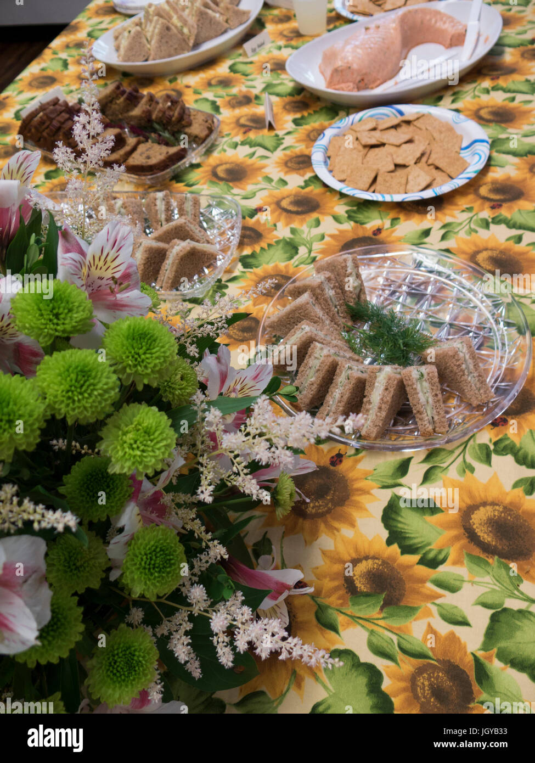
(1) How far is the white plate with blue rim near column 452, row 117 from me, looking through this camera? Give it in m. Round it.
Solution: 1.14 m.
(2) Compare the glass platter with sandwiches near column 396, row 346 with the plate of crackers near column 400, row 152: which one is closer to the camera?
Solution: The glass platter with sandwiches.
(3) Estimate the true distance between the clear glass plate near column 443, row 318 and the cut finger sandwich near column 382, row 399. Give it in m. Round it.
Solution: 0.17 m.
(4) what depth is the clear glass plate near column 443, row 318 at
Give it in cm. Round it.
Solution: 90 cm.
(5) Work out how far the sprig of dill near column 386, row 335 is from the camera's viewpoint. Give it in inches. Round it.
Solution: 34 in.
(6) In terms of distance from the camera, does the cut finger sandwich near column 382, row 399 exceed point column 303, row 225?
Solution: No.
